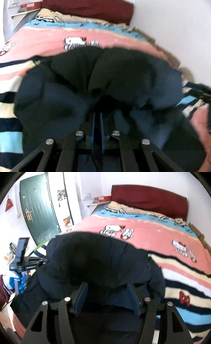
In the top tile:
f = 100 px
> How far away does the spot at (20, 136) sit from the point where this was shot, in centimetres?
12.2
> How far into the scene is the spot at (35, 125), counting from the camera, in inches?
3.8
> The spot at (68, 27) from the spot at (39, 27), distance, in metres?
0.272
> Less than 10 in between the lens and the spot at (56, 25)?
No.
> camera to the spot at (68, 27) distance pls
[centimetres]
72.5
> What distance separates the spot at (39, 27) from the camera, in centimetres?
59.1
